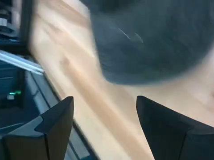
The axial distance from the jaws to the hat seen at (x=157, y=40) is 5.8 centimetres.
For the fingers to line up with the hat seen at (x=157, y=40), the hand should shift 5.5 centimetres to the right.
